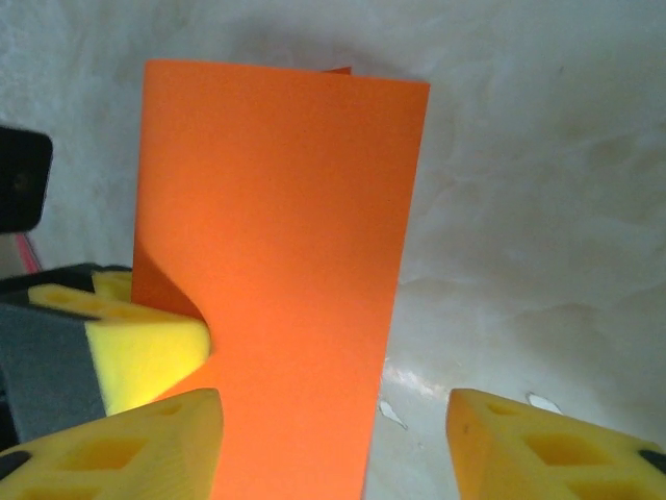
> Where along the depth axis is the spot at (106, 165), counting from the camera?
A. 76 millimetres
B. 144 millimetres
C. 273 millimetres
C
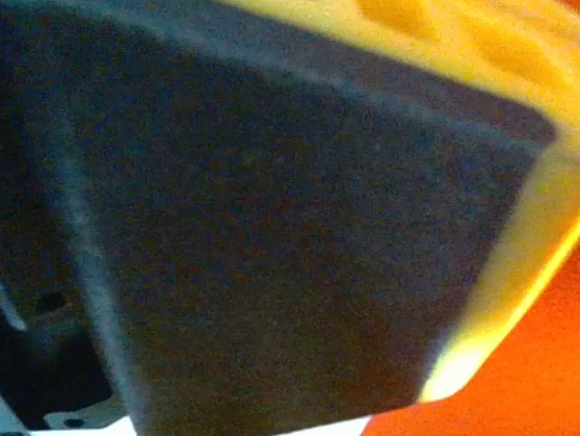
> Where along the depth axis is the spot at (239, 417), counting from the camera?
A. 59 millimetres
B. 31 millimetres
A
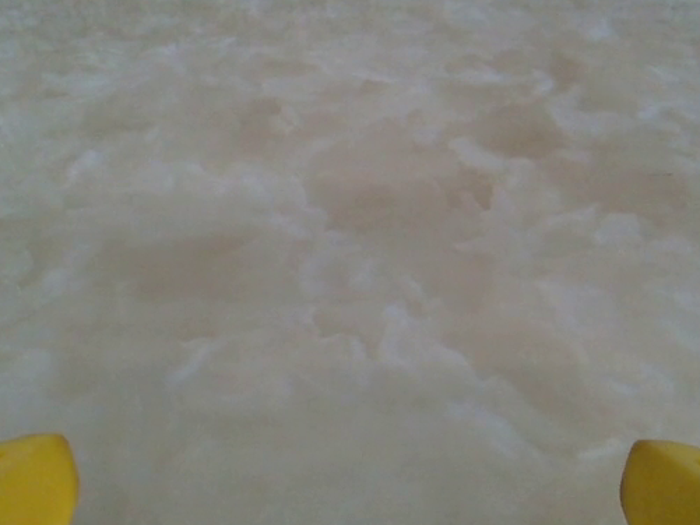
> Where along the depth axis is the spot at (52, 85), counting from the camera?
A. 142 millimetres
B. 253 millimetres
B
